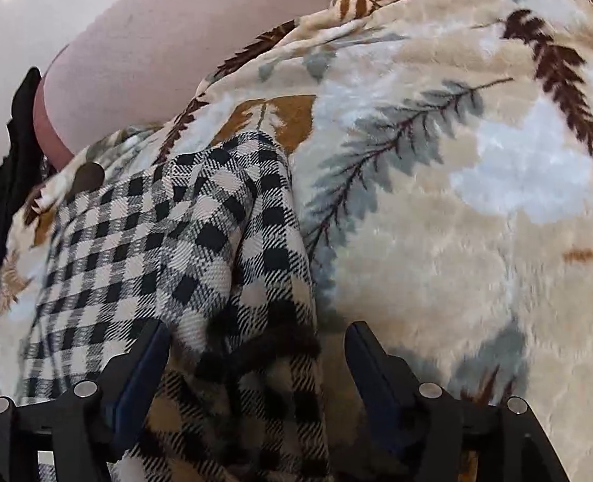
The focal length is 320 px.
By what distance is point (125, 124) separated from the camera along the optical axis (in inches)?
17.43

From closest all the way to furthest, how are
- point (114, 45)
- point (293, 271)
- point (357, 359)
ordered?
point (357, 359)
point (293, 271)
point (114, 45)

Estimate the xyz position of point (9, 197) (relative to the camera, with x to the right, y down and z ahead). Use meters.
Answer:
(-0.565, -0.087, 0.448)

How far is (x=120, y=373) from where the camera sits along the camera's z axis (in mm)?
74

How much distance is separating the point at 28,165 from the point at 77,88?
0.215m

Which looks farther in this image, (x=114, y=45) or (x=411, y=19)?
(x=114, y=45)

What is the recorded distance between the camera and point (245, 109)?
320 millimetres

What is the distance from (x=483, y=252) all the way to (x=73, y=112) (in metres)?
0.589

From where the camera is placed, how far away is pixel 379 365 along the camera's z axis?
3.48 inches

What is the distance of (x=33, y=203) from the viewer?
43.2 cm

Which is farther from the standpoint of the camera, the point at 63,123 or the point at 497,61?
the point at 63,123

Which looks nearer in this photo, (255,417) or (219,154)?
(255,417)

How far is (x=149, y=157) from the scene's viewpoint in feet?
1.247

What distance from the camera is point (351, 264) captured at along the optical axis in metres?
0.186

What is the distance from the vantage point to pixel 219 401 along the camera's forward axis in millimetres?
124

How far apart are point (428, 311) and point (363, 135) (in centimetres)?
13.5

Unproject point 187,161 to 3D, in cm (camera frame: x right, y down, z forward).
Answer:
(-6.9, -5.1, 19.4)

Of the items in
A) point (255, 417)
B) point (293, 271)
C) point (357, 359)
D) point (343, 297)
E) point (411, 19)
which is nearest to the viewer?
point (357, 359)

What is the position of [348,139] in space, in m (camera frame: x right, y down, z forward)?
(0.040, -0.075, 0.230)

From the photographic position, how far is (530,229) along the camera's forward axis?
136 millimetres

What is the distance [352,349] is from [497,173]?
0.454 ft

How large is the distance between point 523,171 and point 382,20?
10.30 inches

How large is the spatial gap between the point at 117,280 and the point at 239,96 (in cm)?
26.5
